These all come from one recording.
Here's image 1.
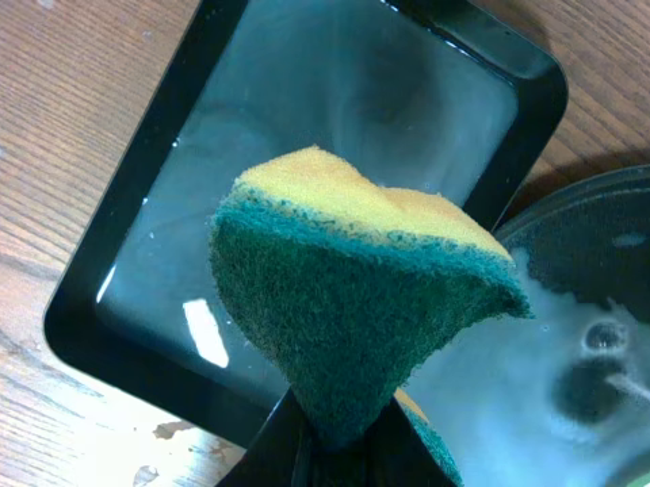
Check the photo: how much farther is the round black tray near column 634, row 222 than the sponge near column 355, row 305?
around 212mm
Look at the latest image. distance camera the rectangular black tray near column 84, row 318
around 266mm
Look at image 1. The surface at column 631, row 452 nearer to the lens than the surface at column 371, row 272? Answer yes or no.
no
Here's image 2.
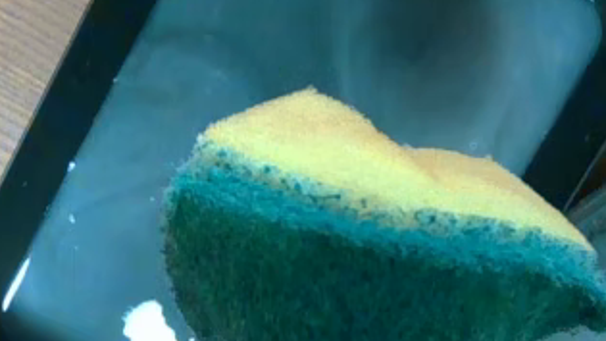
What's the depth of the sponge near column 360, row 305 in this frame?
around 62mm
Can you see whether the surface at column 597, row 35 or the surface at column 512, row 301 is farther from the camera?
the surface at column 597, row 35
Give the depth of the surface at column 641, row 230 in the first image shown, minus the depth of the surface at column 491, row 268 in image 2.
215mm
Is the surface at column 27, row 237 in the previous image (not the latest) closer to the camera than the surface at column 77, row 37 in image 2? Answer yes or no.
no
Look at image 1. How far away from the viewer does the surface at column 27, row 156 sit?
around 260mm
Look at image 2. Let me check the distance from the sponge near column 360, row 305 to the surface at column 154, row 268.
around 224mm
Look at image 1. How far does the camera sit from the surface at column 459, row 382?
around 290mm
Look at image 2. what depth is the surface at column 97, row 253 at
around 273mm
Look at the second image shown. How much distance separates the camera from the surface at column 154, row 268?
around 274mm
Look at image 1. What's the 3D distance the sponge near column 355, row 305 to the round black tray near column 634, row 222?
around 289mm
